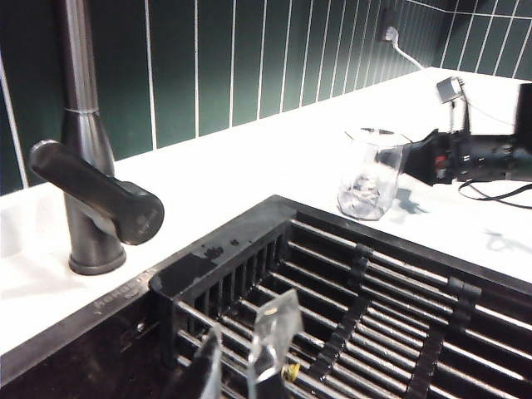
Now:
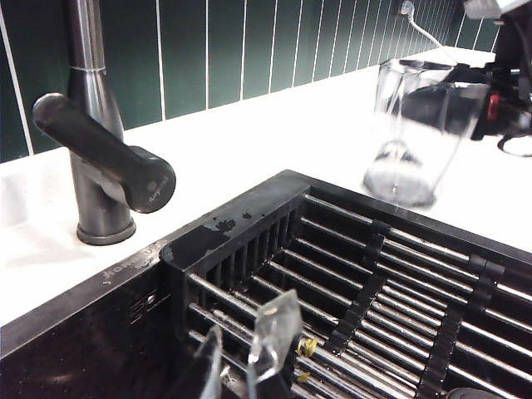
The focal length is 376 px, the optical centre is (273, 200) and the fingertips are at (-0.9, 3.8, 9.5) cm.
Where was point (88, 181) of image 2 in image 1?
[80, 214]
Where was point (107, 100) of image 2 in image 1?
[99, 138]
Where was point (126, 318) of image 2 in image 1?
[117, 346]
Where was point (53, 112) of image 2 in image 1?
[48, 157]
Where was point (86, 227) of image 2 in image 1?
[78, 257]
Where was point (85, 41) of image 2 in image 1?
[78, 86]
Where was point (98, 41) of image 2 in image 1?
[91, 85]
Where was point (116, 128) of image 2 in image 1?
[108, 165]
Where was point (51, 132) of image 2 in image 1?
[45, 175]
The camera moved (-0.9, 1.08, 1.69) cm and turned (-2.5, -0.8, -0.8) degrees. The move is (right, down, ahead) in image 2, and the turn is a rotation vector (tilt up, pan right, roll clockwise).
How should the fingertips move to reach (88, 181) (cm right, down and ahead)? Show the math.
In image 1: (80, 214)
Lens distortion: small
Without the rotation = (80, 214) rotated by (2.5, 0.8, 0.8) degrees = (87, 195)
Disparity in y = 195 − 181 = 14 px
Pixels from centre = 195 − 200 = -5 px
Depth = (focal length × move down − pixels from centre × move ahead) / disparity = (376 × 1.08 − (-5) × 1.69) / 14 = (406.08 − (-8.45)) / 14 = 414.53 / 14 = 29.6 cm
Right of the camera ≈ -14.4 cm
Down from the camera ≈ -1.5 cm
From the fingertips = (right, down, depth) − fingertips = (-14.4, -1.5, 29.6) − (-0.9, 3.8, 9.5) = (-13.5, -5.3, 20.1) cm
Between the fingers? no
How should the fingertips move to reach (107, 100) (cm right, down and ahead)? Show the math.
In image 1: (99, 138)
Lens distortion: small
Without the rotation = (99, 138) rotated by (2.5, 0.8, 0.8) degrees = (105, 119)
Disparity in y = 119 − 100 = 19 px
Pixels from centre = 119 − 200 = -81 px
Depth = (focal length × move down − pixels from centre × move ahead) / disparity = (376 × 1.08 − (-81) × 1.69) / 19 = (406.08 − (-136.89)) / 19 = 542.97 / 19 = 28.6 cm
Right of the camera = (x − centre x) × depth / focal length = (107 − 273) × 28.6 / 376 = -12.6 cm
Down from the camera = (y − centre y) × depth / focal length = (100 − 200) × 28.6 / 376 = -7.6 cm
From the fingertips = (right, down, depth) − fingertips = (-12.6, -7.6, 28.6) − (-0.9, 3.8, 9.5) = (-11.7, -11.4, 19.1) cm
Between the fingers? no
